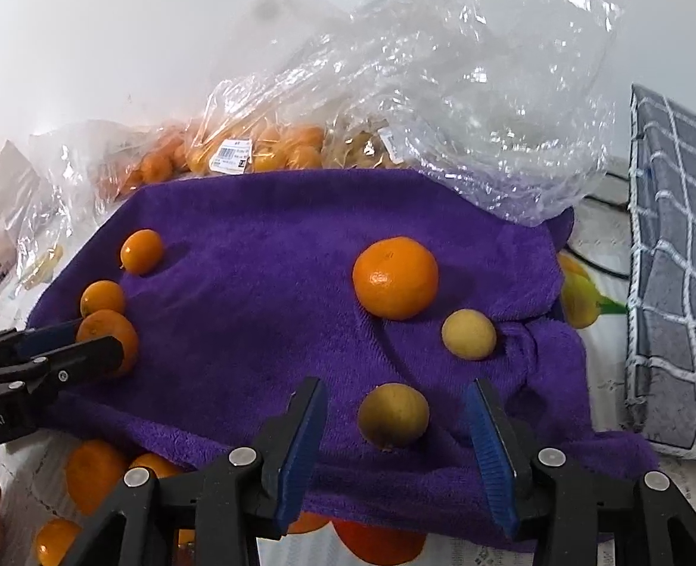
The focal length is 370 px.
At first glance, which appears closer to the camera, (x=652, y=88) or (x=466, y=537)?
(x=466, y=537)

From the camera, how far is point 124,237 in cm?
27.4

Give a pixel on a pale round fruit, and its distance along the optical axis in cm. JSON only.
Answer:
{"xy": [468, 333], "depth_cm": 15.6}

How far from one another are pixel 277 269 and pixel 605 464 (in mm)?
204

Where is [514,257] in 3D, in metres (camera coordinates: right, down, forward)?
(0.089, -0.014, 0.184)

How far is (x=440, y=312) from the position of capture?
18.7cm

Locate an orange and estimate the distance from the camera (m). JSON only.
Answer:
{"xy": [395, 278], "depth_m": 0.170}

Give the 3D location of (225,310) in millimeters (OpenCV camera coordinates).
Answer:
(-74, 16, 211)

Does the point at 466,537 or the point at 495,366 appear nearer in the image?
the point at 466,537

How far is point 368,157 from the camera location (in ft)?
0.941

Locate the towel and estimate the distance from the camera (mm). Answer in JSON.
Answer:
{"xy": [270, 305], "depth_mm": 209}

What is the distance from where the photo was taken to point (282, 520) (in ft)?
0.208

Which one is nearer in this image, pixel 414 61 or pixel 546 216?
pixel 546 216

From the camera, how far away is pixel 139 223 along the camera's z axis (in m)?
0.288

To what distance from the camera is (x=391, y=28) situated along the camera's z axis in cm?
28.6

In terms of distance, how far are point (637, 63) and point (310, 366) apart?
448 millimetres

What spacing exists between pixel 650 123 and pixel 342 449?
1.045 feet

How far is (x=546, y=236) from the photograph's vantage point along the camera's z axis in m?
0.177

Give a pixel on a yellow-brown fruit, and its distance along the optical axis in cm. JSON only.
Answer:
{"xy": [392, 414], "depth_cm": 12.8}

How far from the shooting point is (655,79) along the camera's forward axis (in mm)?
260

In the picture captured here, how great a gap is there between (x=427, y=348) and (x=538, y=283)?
62 mm
